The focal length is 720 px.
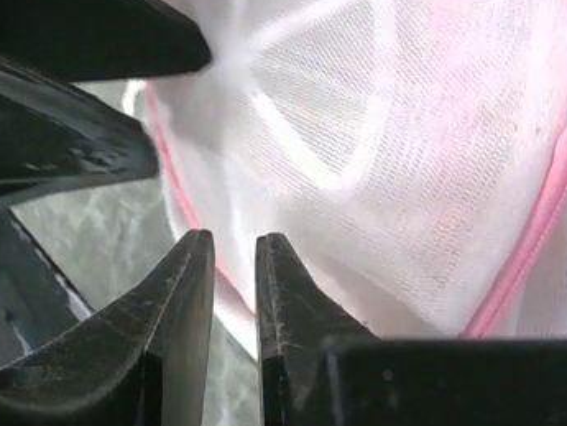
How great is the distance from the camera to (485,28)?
0.122 meters

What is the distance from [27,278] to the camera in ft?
1.391

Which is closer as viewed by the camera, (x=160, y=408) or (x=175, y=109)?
(x=160, y=408)

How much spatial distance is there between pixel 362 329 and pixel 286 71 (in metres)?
0.077

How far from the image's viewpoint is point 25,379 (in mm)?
73

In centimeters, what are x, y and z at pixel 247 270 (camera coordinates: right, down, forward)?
(-0.9, 1.4, 18.4)

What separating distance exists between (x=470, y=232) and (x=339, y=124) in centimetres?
3.5

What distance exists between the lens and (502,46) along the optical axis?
0.396ft

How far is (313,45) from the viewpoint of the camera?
149 mm

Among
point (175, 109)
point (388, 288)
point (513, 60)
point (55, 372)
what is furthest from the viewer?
point (175, 109)

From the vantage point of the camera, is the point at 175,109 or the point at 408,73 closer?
the point at 408,73

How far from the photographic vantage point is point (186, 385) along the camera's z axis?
108 millimetres

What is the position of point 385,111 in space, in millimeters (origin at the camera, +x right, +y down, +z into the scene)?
(20, -20, 137)

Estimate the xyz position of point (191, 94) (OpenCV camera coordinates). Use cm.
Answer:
(-2.5, -3.1, 18.7)

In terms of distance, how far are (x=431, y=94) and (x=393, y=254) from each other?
3.2 centimetres

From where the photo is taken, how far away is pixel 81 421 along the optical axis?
4.7cm

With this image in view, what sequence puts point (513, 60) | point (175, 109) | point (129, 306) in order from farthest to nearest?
point (175, 109) > point (513, 60) > point (129, 306)

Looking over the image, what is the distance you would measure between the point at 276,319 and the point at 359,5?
0.236 feet

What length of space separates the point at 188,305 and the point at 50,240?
12.22 inches

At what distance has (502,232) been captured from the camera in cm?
12.4

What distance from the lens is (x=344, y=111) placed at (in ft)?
0.473

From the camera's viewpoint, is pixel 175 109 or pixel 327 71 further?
pixel 175 109
